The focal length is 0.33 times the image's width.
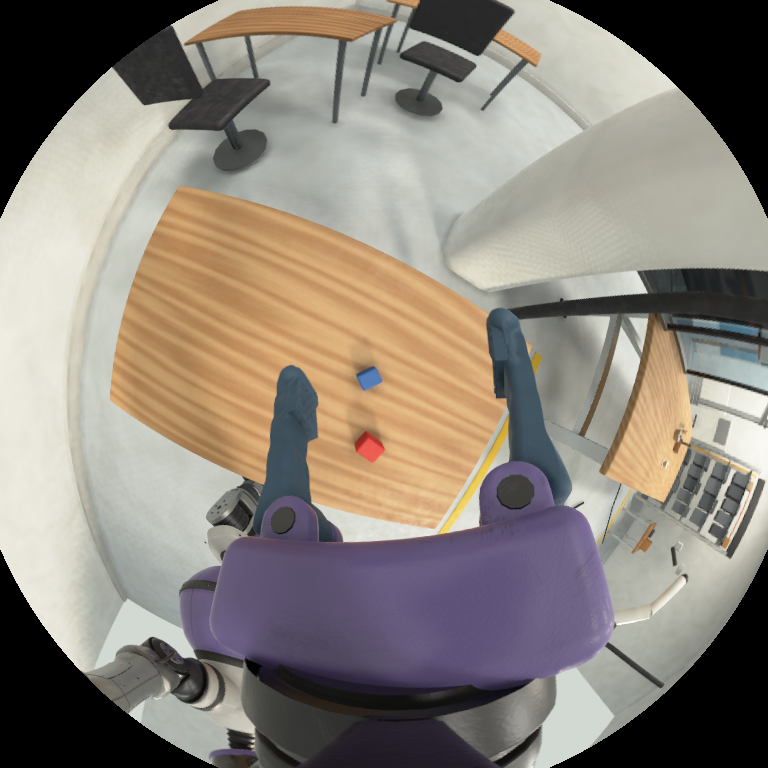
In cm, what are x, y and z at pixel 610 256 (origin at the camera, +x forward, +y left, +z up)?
(49.4, -72.0, 40.5)

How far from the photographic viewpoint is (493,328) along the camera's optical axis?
10.7 centimetres

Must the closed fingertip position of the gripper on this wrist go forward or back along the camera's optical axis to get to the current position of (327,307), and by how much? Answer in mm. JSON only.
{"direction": "forward", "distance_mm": 426}

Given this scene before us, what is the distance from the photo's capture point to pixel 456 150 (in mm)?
1143

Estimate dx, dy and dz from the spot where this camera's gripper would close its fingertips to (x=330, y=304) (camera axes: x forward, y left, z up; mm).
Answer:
(426, 131, 171)

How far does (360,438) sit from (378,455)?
0.063 metres

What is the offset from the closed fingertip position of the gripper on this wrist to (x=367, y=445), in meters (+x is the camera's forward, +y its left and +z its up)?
(0.460, 0.045, -0.163)

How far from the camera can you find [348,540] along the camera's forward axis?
61.21 inches

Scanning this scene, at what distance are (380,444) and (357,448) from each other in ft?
0.195

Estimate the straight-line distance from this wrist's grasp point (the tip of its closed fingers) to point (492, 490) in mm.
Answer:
94

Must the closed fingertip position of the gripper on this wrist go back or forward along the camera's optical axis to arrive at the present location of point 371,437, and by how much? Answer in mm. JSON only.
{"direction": "forward", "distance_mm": 476}

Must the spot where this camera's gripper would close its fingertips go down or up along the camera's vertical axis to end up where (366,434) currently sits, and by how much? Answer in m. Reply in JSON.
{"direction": "down", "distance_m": 0.139}

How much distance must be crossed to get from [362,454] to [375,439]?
0.170 feet

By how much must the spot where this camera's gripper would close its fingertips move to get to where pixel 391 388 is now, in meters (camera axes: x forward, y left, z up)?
(0.495, -0.013, -0.026)

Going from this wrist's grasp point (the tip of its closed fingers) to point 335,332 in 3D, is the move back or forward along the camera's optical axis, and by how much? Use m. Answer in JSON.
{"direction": "forward", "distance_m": 0.442}

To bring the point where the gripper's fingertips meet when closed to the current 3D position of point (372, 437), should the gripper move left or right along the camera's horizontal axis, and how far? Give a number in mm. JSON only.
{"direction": "left", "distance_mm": 34}

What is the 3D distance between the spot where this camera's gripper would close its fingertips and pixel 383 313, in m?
0.480

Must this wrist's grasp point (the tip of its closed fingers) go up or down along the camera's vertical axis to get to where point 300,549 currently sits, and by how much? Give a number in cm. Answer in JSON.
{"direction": "down", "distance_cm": 5.0}

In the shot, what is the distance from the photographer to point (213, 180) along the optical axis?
913 millimetres

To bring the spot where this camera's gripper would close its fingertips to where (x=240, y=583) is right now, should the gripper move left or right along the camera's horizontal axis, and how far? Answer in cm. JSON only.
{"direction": "left", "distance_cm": 3.8}
